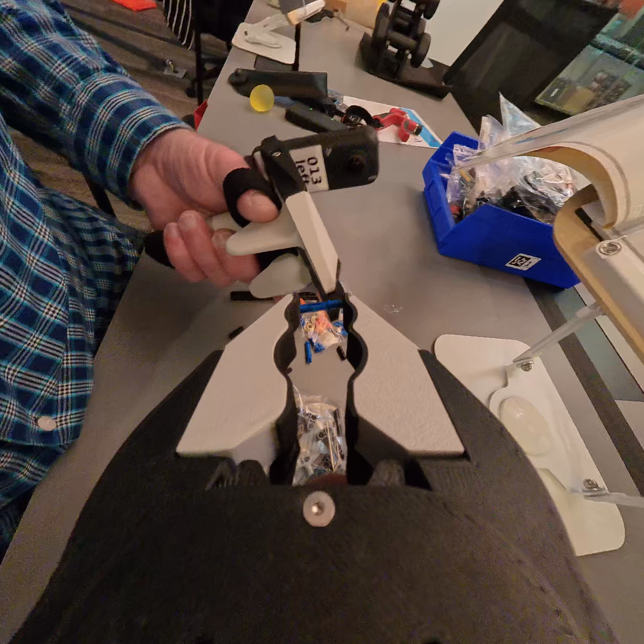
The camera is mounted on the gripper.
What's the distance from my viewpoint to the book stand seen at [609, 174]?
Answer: about 7.0 inches
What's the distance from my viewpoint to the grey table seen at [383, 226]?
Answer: about 17.5 inches
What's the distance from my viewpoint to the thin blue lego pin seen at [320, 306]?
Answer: about 5.9 inches
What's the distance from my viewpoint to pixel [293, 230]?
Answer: about 6.1 inches
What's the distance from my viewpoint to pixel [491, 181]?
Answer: about 15.8 inches
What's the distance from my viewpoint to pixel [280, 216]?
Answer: about 6.6 inches
